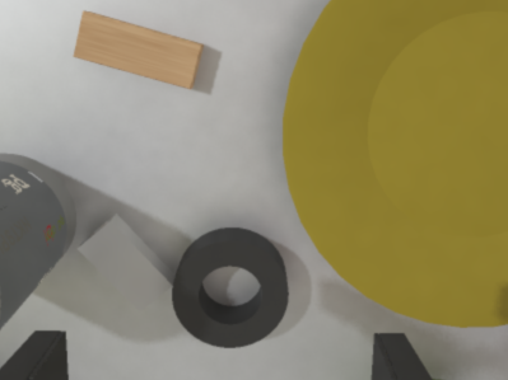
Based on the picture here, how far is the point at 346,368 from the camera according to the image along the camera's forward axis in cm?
31.0

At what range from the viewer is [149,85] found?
264 mm

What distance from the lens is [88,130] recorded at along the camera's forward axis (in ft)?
0.886

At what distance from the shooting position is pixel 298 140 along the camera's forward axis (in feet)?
0.832

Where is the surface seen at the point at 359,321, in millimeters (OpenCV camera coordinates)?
(59, 73, 301)

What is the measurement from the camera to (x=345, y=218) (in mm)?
270

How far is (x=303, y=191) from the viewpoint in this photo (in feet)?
0.855

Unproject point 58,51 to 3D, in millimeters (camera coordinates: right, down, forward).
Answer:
(-94, -67, 259)

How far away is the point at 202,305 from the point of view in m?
0.281

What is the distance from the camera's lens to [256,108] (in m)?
0.267

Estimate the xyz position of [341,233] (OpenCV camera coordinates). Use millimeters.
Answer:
(44, 22, 270)

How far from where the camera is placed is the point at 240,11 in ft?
0.830
